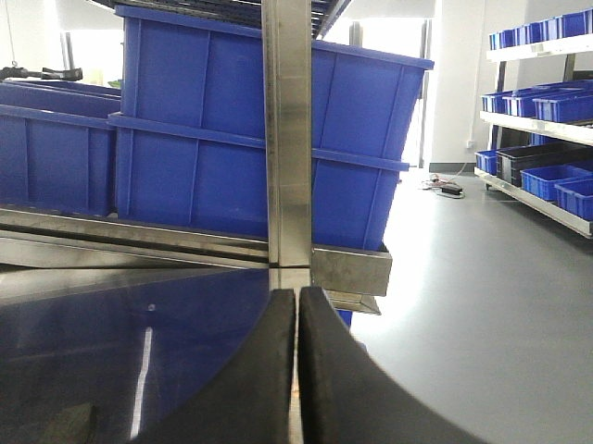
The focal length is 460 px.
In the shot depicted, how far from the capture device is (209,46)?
68.7 centimetres

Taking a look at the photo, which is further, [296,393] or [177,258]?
[177,258]

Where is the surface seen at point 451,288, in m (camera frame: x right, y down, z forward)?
(0.934, 0.486, 2.770)

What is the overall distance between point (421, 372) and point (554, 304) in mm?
1252

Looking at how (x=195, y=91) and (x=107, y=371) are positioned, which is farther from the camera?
(x=195, y=91)

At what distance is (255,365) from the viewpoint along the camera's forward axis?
8.0 cm

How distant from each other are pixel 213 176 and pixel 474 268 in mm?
2691

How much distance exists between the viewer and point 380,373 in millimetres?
79

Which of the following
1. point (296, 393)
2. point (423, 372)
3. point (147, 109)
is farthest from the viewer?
point (423, 372)

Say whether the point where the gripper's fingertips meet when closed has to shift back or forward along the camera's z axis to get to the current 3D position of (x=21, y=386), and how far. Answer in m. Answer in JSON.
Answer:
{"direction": "forward", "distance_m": 0.295}

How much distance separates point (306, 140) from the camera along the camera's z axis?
0.636 metres

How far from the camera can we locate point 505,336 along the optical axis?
7.699 ft

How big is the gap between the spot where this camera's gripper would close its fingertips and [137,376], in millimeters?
364

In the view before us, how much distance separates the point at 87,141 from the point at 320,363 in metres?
0.777

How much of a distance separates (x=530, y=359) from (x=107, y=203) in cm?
213.5

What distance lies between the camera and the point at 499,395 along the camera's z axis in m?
1.866

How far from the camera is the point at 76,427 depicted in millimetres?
345

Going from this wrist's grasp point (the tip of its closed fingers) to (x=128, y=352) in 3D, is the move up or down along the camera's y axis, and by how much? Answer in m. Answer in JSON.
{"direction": "down", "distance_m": 0.117}

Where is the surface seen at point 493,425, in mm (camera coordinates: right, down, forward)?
(704, 783, 1650)

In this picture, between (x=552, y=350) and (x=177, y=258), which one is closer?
(x=177, y=258)

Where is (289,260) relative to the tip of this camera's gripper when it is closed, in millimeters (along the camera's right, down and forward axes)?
(-11, 49, 565)

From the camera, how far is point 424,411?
6.7cm

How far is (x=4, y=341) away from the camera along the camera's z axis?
48.9cm

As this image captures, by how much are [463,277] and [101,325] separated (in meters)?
2.735

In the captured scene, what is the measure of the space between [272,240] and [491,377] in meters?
1.704

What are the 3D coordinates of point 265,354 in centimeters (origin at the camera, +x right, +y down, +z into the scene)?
(-0.6, 2.7, 8.3)

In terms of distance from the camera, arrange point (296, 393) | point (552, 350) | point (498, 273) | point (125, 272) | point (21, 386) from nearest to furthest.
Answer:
point (296, 393)
point (21, 386)
point (125, 272)
point (552, 350)
point (498, 273)
